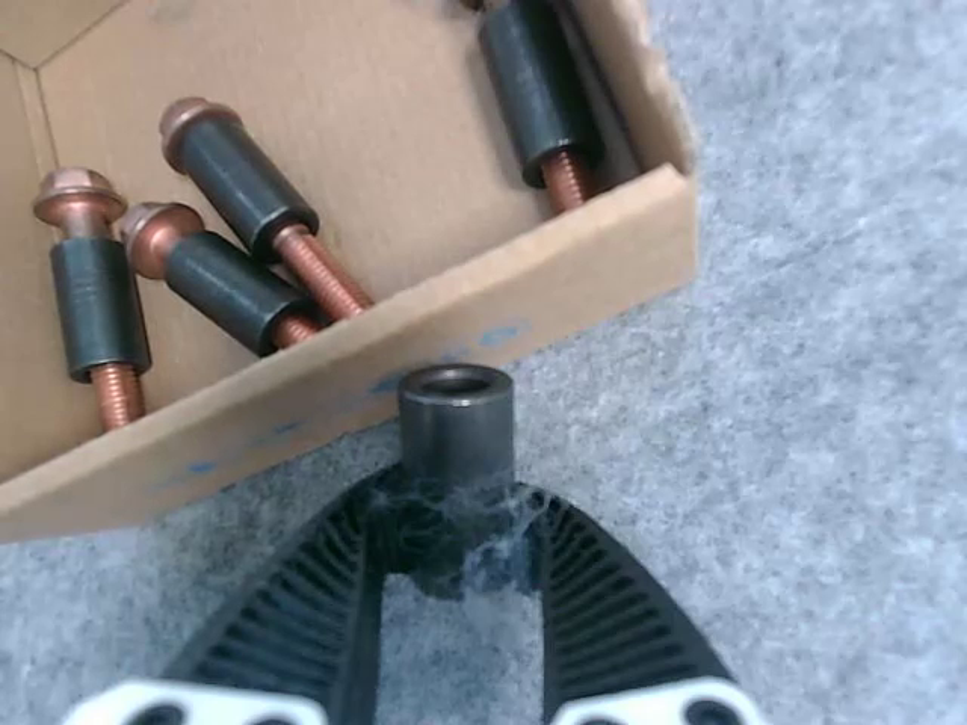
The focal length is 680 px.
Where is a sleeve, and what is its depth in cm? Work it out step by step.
Position in the image: (455, 423)
Edges: (454, 364), (460, 486)
Apparent size = sqrt((460 - 454)**2 + (486 - 364)**2) = 122 px
Real size ~ 2.0 cm
Distance from the camera = focal length * real size / apparent size = 680 * 2.0 / 122 = 11.1 cm
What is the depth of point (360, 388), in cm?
12.5
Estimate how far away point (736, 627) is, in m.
0.13
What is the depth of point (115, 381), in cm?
16.8
